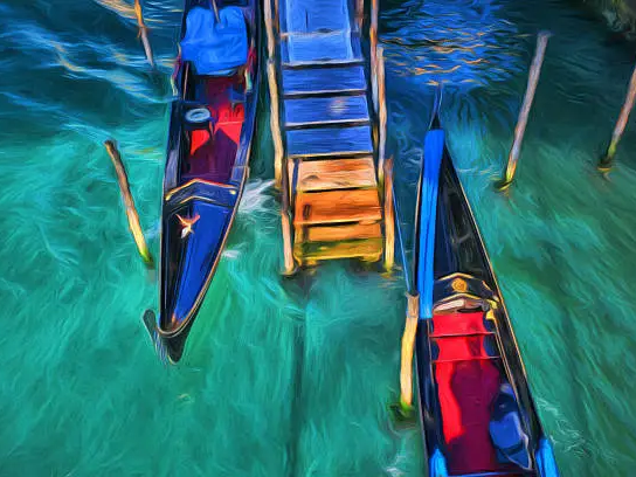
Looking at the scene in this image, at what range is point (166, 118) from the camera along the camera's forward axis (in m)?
7.73

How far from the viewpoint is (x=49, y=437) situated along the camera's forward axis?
14.8ft

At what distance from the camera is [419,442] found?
4.33 m

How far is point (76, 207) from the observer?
21.2ft

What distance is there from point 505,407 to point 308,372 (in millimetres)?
1720

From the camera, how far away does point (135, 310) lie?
17.6 ft

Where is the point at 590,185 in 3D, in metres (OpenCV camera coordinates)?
(3.29, -0.64, 6.43)

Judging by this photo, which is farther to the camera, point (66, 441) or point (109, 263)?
point (109, 263)

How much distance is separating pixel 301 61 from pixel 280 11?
111cm

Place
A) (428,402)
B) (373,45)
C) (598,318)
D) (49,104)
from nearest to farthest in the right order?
1. (428,402)
2. (598,318)
3. (373,45)
4. (49,104)

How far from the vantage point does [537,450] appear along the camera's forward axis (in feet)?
11.9

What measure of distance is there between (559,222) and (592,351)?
170cm

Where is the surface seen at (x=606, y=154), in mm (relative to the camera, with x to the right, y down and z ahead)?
(3529, -1024, 6540)

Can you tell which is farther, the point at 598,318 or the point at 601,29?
the point at 601,29

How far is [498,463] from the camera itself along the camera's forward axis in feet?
12.4

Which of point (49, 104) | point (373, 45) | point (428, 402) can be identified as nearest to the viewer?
point (428, 402)

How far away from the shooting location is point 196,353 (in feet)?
16.2

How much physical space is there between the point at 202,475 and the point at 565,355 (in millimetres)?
3308

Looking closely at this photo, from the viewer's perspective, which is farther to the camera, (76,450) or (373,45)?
(373,45)

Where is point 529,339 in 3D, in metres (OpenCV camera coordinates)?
(1.96, 0.94, 4.96)

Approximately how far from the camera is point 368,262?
18.4 ft

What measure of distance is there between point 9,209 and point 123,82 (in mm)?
2788

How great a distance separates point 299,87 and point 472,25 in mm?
4439
